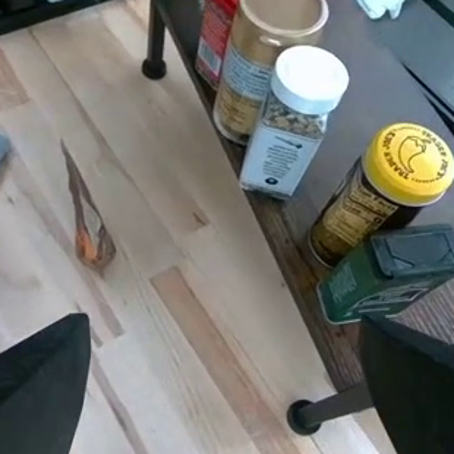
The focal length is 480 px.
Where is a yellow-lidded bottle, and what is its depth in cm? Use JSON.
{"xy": [400, 177], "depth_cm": 25.1}
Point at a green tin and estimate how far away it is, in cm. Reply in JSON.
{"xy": [403, 259], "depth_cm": 26.0}
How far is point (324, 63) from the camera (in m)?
0.279
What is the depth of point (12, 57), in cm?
55.1
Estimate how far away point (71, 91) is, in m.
0.539
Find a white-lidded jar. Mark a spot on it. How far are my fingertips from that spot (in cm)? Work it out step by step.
Where the fingertips would meet: at (229, 333), depth ≈ 10.9 cm
White-lidded jar: at (309, 82), depth ≈ 27.1 cm
Forward = object depth - fingertip depth = 27.1 - 10.9 = 16.2 cm
Right of the fingertips ≈ 6.2 cm
Down from the fingertips ≈ -11.6 cm
Total distance = √(forward² + right² + down²) = √(16.2² + 6.2² + (-11.6)²) = 20.9 cm
